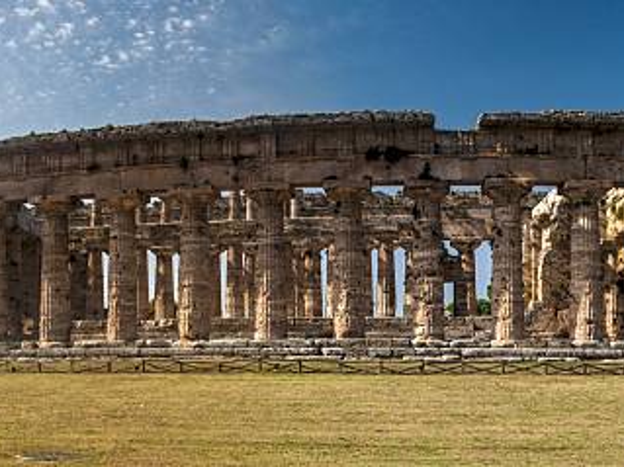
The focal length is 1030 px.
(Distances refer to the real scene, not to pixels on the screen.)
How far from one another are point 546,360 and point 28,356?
77.6ft

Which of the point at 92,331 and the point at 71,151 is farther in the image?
the point at 92,331

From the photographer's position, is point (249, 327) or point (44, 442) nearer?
point (44, 442)

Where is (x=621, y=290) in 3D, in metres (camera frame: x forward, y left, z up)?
(58.04, -17.15, -3.15)

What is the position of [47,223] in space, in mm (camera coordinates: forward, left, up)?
(52362, 13481, 499)

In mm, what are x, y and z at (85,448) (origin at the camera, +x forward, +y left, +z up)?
(19710, 4355, -4130)

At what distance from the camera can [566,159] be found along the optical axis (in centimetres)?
4798

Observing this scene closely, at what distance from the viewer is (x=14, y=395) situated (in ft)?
99.7

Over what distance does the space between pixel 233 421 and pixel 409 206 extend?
4254cm

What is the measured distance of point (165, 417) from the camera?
81.2 feet

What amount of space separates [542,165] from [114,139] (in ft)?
67.2

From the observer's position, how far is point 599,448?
19.9 metres

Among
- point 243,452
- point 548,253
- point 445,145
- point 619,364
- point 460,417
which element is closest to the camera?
point 243,452

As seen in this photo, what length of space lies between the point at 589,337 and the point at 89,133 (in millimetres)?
25524

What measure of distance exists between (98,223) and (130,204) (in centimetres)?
1832

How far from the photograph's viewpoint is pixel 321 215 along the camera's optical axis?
65932 mm

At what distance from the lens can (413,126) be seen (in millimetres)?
47556

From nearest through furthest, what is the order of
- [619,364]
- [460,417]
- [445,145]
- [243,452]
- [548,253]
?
[243,452] < [460,417] < [619,364] < [445,145] < [548,253]

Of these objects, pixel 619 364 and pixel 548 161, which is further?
pixel 548 161

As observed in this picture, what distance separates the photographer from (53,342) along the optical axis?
50760mm

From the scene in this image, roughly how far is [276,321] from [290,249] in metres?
18.2

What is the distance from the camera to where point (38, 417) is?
82.1ft

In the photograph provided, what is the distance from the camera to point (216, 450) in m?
19.7
